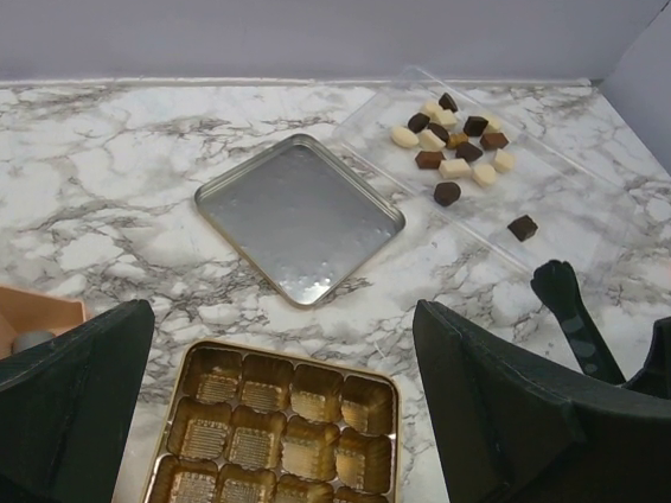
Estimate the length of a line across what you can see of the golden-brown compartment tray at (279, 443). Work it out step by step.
True span ≈ 18.1 cm
Edge pixels: (161, 437), (397, 437)
Span in the image = 397 - 161 = 236 px
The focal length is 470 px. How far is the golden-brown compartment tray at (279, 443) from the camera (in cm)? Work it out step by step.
Distance = focal length · true span / span in the image = 470 · 18.1 / 236 = 36.0 cm
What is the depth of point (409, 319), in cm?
49.1
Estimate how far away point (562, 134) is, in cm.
72.4
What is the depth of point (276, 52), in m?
0.64
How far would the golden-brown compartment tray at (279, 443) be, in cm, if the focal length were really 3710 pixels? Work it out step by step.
Distance = focal length · true span / span in the image = 3710 · 18.1 / 236 = 284.5 cm
